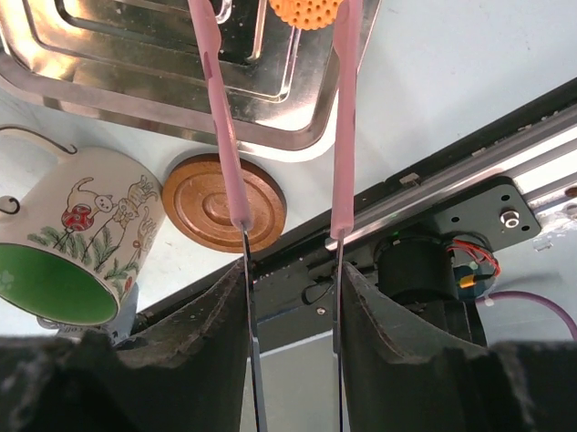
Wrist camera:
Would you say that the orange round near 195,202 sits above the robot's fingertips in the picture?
Yes.
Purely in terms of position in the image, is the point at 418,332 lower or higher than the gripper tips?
In the image, the point at 418,332 appears lower than the gripper tips.
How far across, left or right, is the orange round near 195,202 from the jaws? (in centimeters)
For the orange round near 195,202: 8.6 cm left.
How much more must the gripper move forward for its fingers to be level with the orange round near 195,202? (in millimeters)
The orange round near 195,202 is 149 mm ahead.
